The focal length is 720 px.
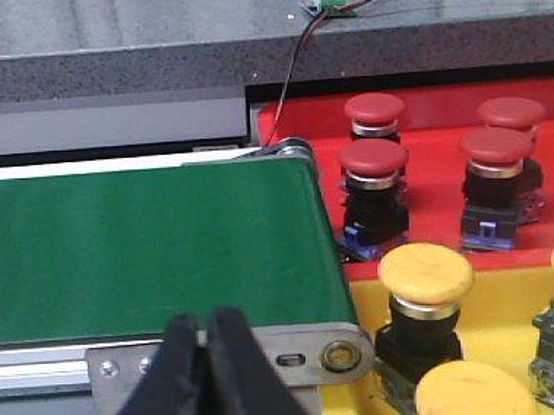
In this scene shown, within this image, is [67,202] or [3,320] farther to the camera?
[67,202]

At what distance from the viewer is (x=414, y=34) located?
558mm

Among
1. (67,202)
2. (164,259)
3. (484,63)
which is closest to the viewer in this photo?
(164,259)

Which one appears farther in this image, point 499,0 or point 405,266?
point 499,0

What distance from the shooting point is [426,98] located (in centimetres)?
59.4

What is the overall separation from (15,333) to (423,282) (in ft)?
0.552

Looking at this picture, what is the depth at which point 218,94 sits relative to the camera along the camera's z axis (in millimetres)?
578

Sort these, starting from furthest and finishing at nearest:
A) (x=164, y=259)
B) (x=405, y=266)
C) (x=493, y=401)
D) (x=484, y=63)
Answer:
(x=484, y=63) > (x=164, y=259) > (x=405, y=266) > (x=493, y=401)

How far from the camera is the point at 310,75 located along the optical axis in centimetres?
56.7

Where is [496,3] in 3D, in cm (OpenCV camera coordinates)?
(17.2, -16.2, 58.9)

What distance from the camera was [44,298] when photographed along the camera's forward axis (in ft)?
1.021

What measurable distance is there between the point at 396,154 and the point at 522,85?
0.800 feet

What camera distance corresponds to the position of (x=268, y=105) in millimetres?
586

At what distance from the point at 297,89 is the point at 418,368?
312 mm

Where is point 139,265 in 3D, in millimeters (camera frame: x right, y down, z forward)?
(-64, 27, 332)

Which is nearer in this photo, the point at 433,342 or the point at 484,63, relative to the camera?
the point at 433,342

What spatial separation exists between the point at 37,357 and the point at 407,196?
0.996 feet

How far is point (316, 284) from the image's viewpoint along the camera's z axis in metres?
0.315

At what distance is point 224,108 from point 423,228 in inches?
7.84

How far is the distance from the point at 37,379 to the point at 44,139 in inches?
13.30

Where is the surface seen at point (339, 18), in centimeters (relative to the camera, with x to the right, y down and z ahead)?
(5.0, -15.1, 57.6)

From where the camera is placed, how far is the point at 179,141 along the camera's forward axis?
1.983 feet

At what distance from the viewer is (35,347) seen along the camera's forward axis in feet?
0.944
